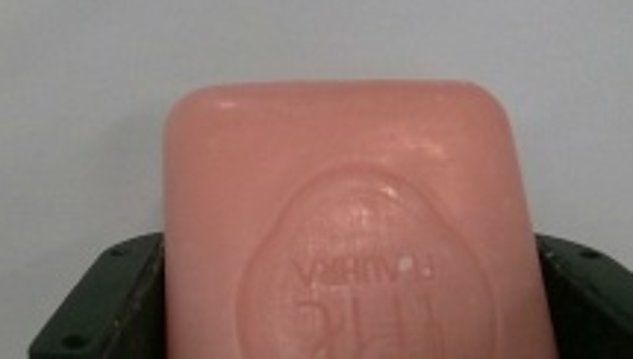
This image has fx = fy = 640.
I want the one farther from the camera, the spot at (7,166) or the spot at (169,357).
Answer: spot at (7,166)
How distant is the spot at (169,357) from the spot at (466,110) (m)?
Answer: 0.051
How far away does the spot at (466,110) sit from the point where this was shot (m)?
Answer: 0.088
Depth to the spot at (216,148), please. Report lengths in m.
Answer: 0.082
